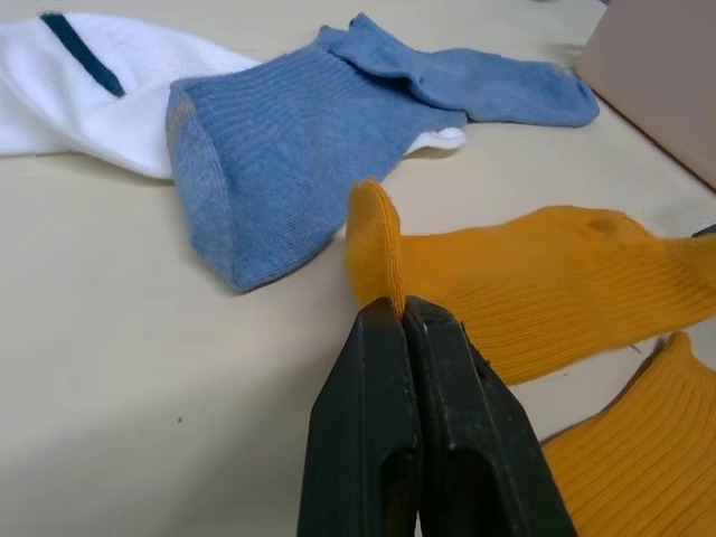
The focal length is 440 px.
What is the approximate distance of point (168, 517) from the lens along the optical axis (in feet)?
0.333

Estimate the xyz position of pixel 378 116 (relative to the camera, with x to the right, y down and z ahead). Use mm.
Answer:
(10, -76, 224)

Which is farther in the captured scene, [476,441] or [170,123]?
[170,123]

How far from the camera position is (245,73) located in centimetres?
19.6

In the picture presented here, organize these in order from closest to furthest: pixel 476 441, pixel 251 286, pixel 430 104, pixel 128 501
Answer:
pixel 476 441 → pixel 128 501 → pixel 251 286 → pixel 430 104

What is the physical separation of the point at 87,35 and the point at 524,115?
0.250m

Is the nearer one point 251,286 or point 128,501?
point 128,501

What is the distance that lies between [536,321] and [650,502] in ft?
0.208

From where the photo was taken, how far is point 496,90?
302mm

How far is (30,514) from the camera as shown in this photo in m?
0.095

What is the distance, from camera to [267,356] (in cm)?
13.4

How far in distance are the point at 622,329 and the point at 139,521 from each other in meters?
0.176

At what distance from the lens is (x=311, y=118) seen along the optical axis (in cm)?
19.9

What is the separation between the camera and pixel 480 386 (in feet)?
0.216

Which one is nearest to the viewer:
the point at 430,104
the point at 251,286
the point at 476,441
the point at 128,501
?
the point at 476,441

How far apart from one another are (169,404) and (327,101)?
16.0 cm

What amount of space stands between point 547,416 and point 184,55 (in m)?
0.203

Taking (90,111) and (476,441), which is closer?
(476,441)

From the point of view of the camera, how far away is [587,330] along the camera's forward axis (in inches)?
6.64

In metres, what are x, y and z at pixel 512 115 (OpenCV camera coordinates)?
(0.102, -0.100, 0.289)

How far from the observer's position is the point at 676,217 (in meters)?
0.279

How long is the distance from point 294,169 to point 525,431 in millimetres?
137

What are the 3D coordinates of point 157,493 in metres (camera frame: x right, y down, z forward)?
(-0.048, 0.054, 0.104)
